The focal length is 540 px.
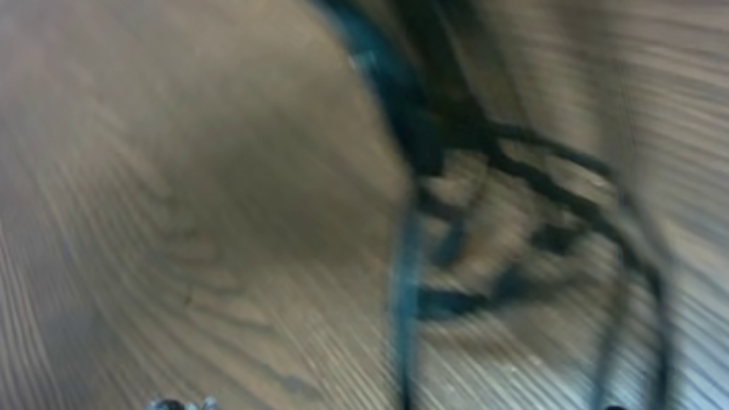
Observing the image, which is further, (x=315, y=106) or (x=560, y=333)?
(x=315, y=106)

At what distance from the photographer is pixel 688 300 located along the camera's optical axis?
0.203 m

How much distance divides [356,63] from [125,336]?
0.221 meters

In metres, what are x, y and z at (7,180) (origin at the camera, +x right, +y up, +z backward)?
(-0.297, 0.020, -0.467)

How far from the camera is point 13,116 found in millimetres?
521

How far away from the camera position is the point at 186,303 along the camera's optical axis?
313 millimetres

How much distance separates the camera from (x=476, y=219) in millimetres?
262

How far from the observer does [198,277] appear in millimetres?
320

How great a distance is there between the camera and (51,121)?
19.10 inches

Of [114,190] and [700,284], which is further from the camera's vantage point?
[114,190]

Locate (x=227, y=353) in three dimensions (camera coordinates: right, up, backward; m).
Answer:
(-0.072, -0.079, -0.284)

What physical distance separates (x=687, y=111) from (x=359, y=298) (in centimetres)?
18.1

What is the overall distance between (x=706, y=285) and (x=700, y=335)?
0.069 ft

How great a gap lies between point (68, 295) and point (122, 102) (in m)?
0.170

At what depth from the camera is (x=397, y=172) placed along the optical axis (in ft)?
0.976

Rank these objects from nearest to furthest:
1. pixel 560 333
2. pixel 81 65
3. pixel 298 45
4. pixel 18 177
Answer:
pixel 560 333, pixel 298 45, pixel 18 177, pixel 81 65

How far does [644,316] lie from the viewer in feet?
0.678

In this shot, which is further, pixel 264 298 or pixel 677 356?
pixel 264 298

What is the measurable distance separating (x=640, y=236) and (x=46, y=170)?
1.442ft

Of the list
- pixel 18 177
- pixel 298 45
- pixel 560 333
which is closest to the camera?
pixel 560 333

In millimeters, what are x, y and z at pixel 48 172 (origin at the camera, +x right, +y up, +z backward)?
(-252, 25, -446)

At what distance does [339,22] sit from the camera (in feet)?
1.271

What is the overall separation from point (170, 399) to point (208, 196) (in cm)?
12.7
